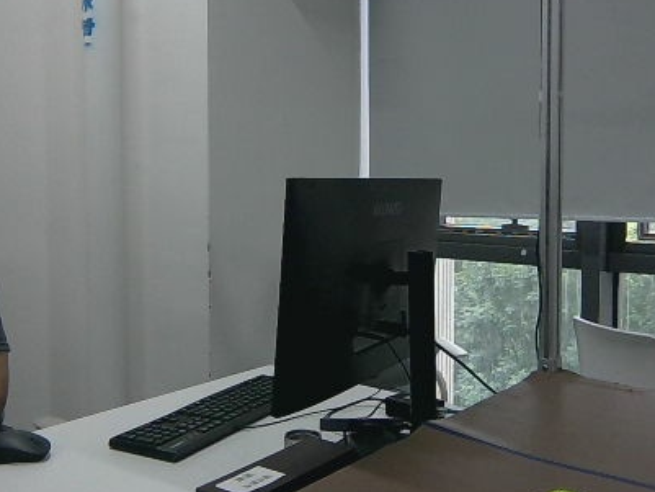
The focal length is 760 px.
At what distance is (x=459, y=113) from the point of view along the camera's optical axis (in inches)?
108.39

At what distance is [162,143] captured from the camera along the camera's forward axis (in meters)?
2.49

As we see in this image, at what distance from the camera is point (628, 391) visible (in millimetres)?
1215

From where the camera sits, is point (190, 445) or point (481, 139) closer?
point (190, 445)

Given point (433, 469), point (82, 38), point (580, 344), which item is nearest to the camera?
point (433, 469)

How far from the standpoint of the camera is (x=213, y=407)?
143.1 cm

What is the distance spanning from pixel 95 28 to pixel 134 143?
38.6 cm

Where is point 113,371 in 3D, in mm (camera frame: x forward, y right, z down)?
(2593, -716, 420)

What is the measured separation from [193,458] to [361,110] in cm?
199.3

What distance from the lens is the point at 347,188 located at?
108.8cm

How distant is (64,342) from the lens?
2.71 m

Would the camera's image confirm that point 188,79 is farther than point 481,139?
No

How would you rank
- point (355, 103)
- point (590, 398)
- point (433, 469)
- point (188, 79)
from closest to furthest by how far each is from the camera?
point (433, 469) < point (590, 398) < point (188, 79) < point (355, 103)

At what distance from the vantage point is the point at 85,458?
1.24 metres

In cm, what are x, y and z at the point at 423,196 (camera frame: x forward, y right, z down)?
(133.7, 17.1, -8.7)

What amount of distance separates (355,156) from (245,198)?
0.61 metres

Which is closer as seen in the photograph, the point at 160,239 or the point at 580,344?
the point at 580,344

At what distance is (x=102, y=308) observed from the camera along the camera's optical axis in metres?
2.56

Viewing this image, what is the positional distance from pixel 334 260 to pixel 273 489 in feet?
1.03

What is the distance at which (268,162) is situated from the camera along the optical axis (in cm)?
259.1

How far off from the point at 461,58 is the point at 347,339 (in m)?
1.85

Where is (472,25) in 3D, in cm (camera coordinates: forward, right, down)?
(269.0, 52.5, -79.6)

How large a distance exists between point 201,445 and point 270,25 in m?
1.68
